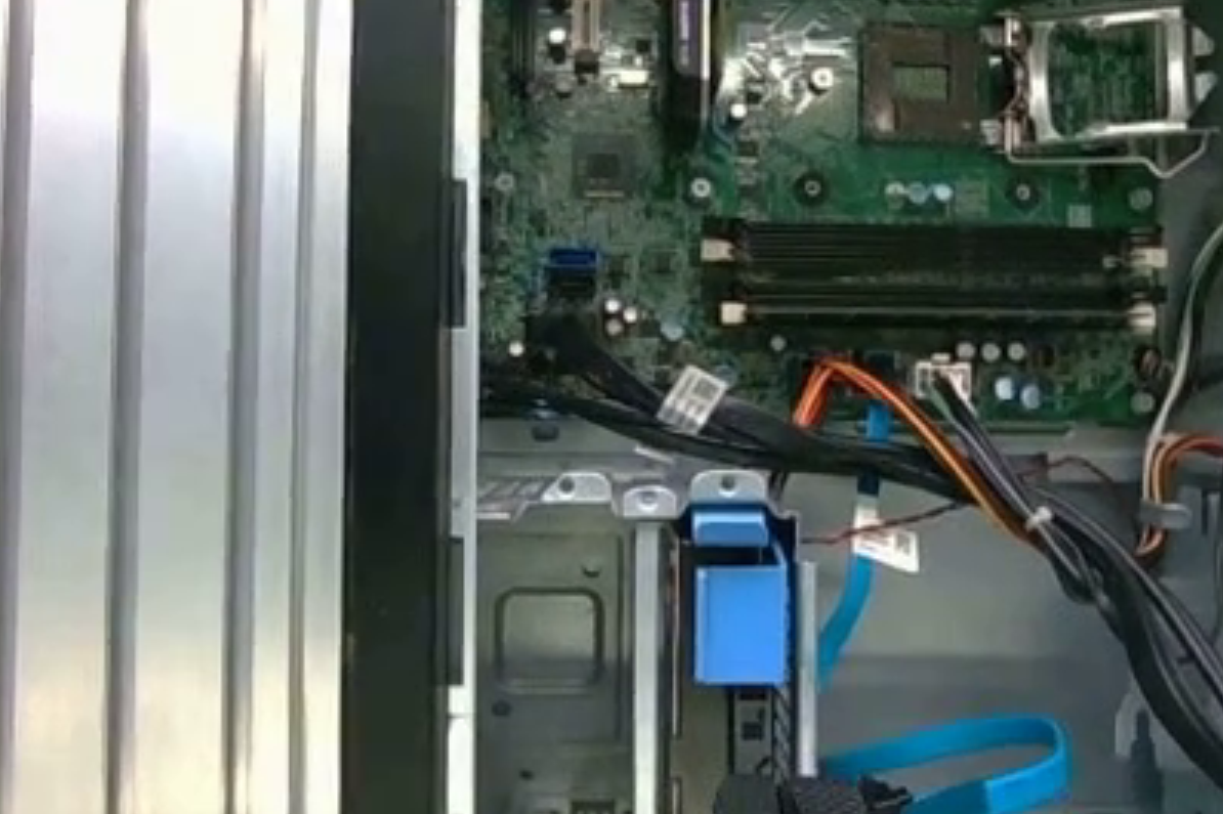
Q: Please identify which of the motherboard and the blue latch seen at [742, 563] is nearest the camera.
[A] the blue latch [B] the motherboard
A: A
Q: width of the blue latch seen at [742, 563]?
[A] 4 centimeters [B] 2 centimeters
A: B
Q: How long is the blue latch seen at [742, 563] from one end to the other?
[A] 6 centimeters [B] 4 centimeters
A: B
